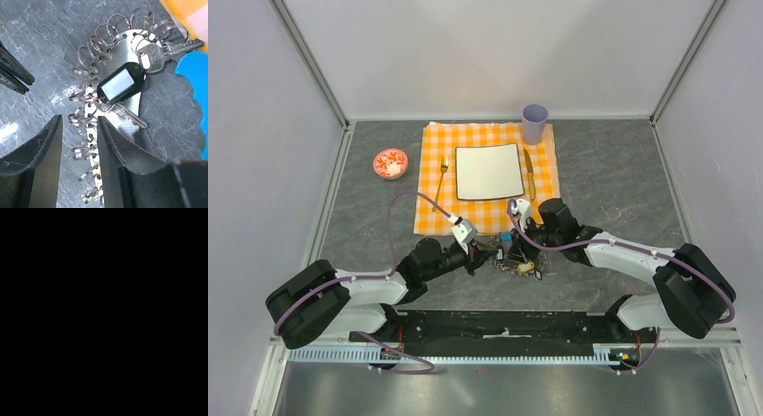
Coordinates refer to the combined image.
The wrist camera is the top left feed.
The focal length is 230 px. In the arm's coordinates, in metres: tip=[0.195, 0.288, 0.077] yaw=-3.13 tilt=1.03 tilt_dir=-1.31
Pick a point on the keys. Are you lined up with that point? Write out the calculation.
Keys: pixel (153, 57)
Where the gripper would land if lowered vertically: (106, 120)
Gap right in the picture ≈ 0.044 m
Gap up in the picture ≈ 0.052 m
Picture right, in the arm's axes = (cos(yaw), sin(yaw)) = (cos(-3.13), sin(-3.13)) = (-1.000, -0.012)
Picture up, in the arm's axes = (-sin(yaw), cos(yaw)) = (0.012, -1.000)
Move = gap right * picture right + gap up * picture up = 0.044 * (-1.000, -0.012) + 0.052 * (0.012, -1.000) = (-0.043, -0.053) m
Target = tip + move = (0.195, 0.288) + (-0.043, -0.053) = (0.152, 0.235) m
Distance to move = sqrt((-0.043)^2 + (-0.053)^2) = 0.068 m
Lined up (within 0.02 m)? 0.068 >= 0.02, so no
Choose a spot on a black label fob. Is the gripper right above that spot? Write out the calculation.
Black label fob: pixel (121, 83)
Where the gripper would land if lowered vertically: (106, 120)
Gap right in the picture ≈ 0.017 m
Gap up in the picture ≈ 0.032 m
Picture right, in the arm's axes = (cos(yaw), sin(yaw)) = (cos(-3.13), sin(-3.13)) = (-1.000, -0.012)
Picture up, in the arm's axes = (-sin(yaw), cos(yaw)) = (0.012, -1.000)
Move = gap right * picture right + gap up * picture up = 0.017 * (-1.000, -0.012) + 0.032 * (0.012, -1.000) = (-0.017, -0.032) m
Target = tip + move = (0.195, 0.288) + (-0.017, -0.032) = (0.178, 0.256) m
Distance to move = sqrt((-0.017)^2 + (-0.032)^2) = 0.036 m
Lined up (within 0.02 m)? 0.036 >= 0.02, so no
